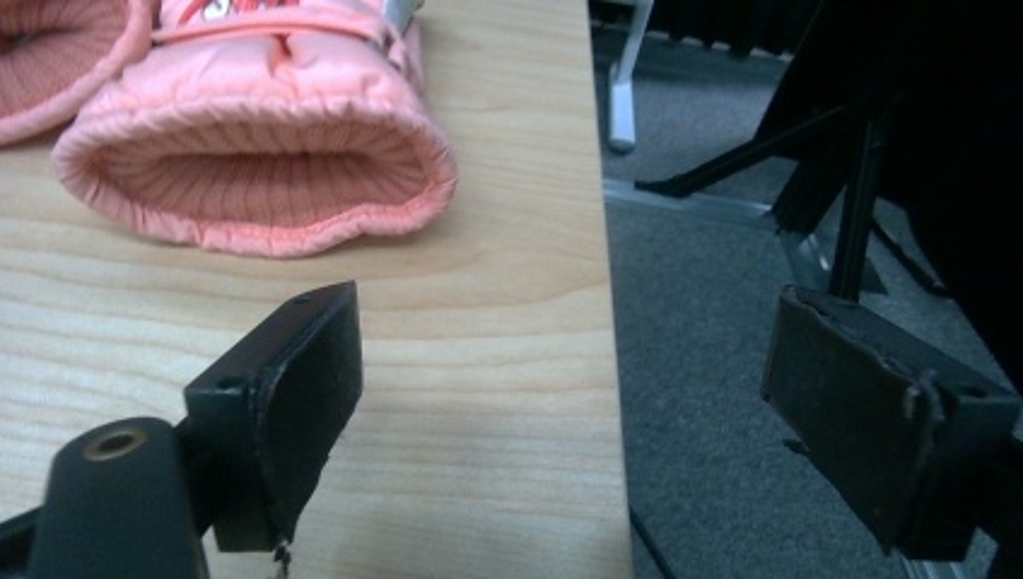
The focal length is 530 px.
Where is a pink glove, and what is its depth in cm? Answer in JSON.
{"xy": [266, 158], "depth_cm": 14.4}
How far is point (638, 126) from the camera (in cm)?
147.3
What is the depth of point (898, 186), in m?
1.062
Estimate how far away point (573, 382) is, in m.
0.143
